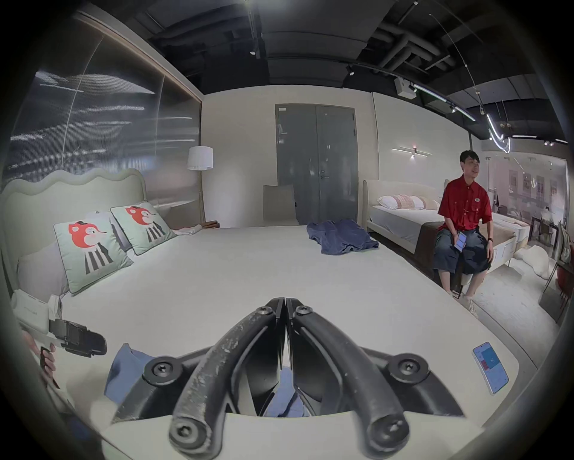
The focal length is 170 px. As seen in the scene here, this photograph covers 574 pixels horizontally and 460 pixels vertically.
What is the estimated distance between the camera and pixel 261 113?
2467 mm

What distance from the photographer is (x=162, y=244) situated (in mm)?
960

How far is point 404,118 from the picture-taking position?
2424mm

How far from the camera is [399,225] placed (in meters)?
1.842

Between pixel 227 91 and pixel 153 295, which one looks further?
pixel 227 91

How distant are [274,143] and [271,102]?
2.638ft

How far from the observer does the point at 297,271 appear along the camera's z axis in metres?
0.631

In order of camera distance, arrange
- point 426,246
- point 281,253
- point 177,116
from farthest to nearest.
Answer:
point 177,116 > point 426,246 > point 281,253

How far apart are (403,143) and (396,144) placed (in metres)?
0.205

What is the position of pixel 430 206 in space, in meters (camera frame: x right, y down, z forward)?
(2.526, -0.425, 2.282)

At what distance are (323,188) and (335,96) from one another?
178.9cm

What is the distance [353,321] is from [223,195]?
9.285 ft

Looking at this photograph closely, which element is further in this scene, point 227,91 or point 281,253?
point 227,91

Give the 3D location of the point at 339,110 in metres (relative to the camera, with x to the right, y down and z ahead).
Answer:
(0.945, -2.151, 2.469)

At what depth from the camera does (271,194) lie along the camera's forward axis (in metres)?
1.954

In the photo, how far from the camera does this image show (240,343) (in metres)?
0.060

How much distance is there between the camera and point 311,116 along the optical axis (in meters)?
2.500

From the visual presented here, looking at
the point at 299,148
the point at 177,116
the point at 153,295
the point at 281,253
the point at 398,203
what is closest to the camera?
the point at 153,295

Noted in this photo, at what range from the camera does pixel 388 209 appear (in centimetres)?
230.1

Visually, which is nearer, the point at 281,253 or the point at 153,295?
the point at 153,295

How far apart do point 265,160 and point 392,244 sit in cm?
234.5

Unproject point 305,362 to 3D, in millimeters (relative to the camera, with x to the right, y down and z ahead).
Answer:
(10, 68, 70)

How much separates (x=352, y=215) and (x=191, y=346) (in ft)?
10.143
